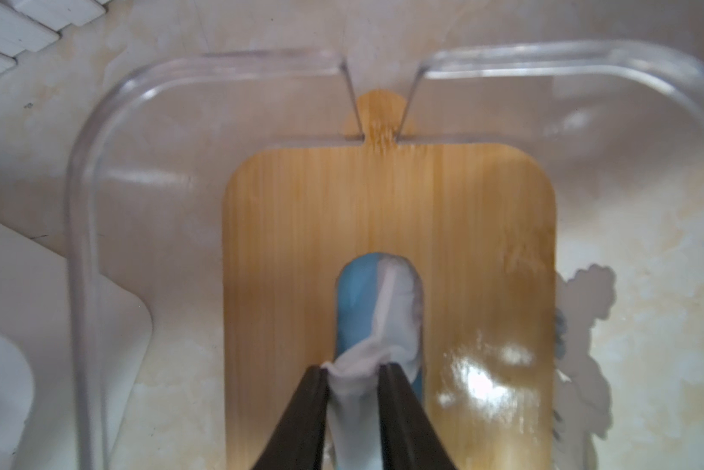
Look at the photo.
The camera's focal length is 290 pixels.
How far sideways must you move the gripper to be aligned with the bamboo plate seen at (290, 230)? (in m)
left: 0.020

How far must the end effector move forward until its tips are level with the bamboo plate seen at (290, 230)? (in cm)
2.4

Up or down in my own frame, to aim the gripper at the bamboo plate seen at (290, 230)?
up

